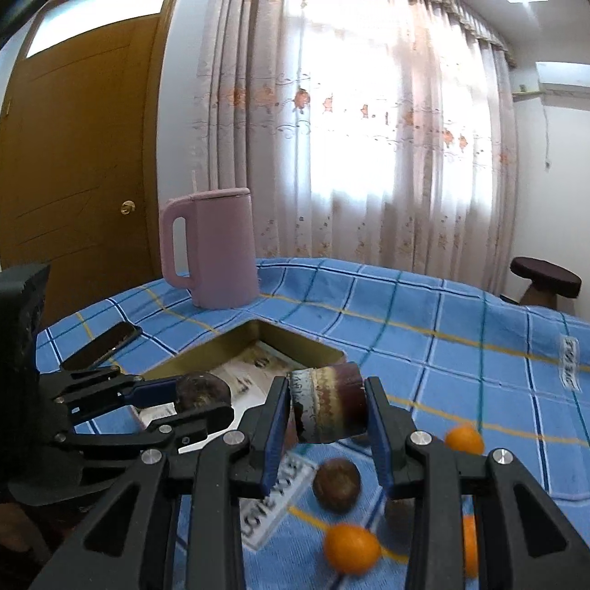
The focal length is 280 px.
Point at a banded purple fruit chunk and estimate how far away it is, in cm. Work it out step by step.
Position in the image: (328, 404)
Edges: (298, 409), (365, 398)
Size in pixels = sqrt((365 - 298)^2 + (409 - 398)^2) = 68 px
True size: about 2.6 cm
Depth = focal length * true size / size in pixels = 280 * 2.6 / 68 = 10.7 cm
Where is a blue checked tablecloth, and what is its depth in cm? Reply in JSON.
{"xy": [457, 345], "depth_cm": 37.2}
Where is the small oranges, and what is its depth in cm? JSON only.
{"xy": [351, 548], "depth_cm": 12.2}
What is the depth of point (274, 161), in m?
0.989
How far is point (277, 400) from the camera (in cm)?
10.0
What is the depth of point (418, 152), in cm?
124.7
